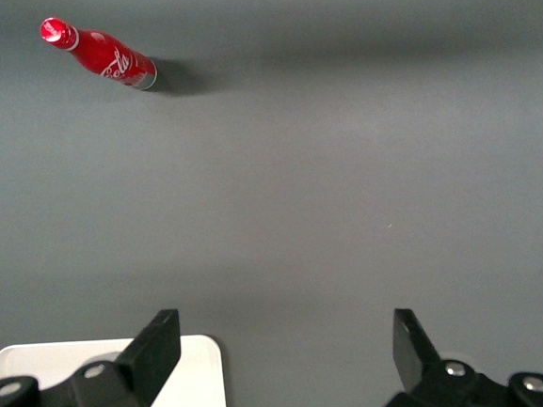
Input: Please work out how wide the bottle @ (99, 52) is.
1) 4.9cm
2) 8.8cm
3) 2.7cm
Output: 1
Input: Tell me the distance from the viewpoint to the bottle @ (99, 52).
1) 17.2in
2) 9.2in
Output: 1
